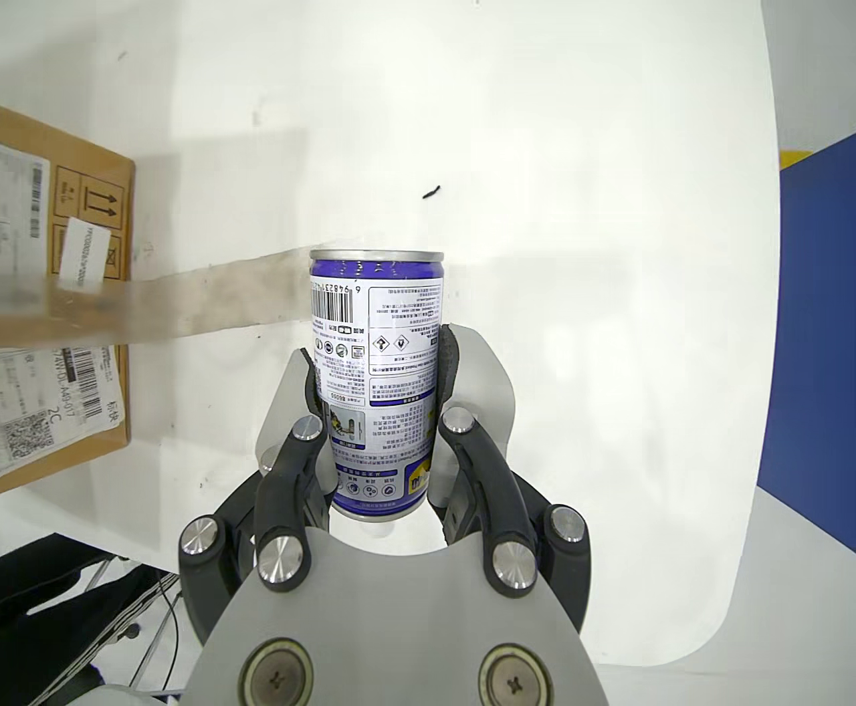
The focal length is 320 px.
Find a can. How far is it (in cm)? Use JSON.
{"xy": [376, 302], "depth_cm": 9.3}
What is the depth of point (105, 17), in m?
0.241
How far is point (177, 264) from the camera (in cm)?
23.9
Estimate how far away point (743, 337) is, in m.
0.154
